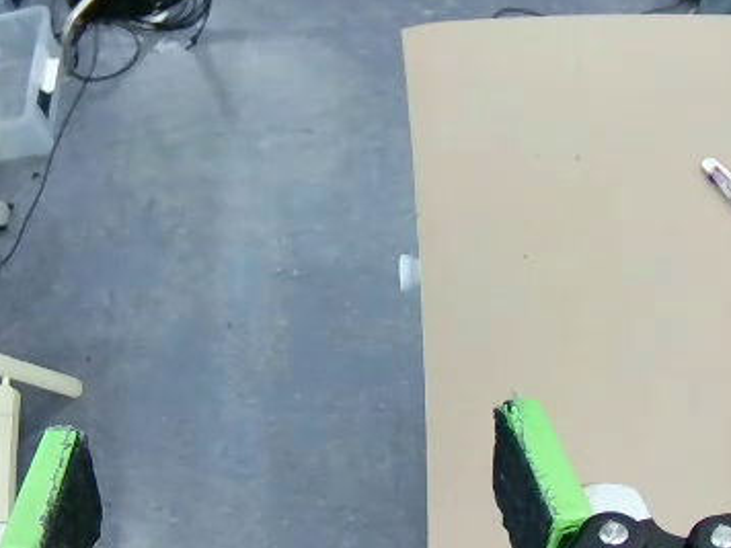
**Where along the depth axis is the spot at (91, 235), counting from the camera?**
About 160.2 cm.

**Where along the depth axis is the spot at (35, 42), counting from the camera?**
About 164.3 cm.

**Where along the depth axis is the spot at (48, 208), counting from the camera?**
About 164.3 cm.

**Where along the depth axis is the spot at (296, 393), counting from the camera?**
About 143.3 cm.

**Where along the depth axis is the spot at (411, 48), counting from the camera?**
About 61.5 cm.

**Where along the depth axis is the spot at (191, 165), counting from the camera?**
About 163.7 cm.

